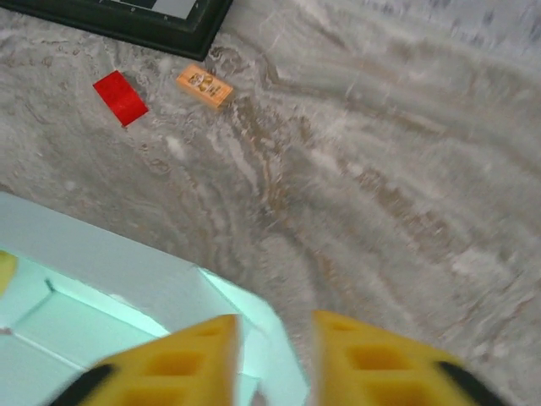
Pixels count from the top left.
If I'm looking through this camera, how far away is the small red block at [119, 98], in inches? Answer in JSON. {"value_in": 13.7}
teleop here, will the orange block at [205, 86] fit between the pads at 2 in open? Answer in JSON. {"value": true}
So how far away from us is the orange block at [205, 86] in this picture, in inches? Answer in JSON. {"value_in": 13.9}
